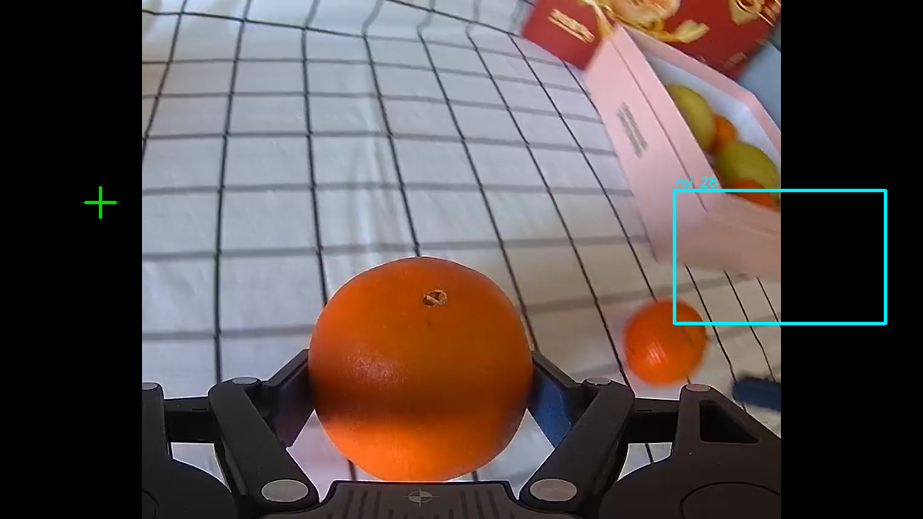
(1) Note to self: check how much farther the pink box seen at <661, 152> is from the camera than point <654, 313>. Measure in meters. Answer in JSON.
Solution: {"estimate_m": 0.069}
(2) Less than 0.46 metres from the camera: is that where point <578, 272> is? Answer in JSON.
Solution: {"estimate": true}
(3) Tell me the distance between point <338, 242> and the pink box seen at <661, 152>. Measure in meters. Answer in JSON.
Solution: {"estimate_m": 0.218}
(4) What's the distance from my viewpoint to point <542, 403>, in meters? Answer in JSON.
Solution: {"estimate_m": 0.118}
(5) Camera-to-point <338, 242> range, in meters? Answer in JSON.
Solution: {"estimate_m": 0.209}
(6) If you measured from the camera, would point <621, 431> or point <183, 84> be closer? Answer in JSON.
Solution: {"estimate": "point <621, 431>"}
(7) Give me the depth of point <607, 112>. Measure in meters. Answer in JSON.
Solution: {"estimate_m": 0.347}
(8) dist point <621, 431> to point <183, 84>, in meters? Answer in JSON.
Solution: {"estimate_m": 0.289}
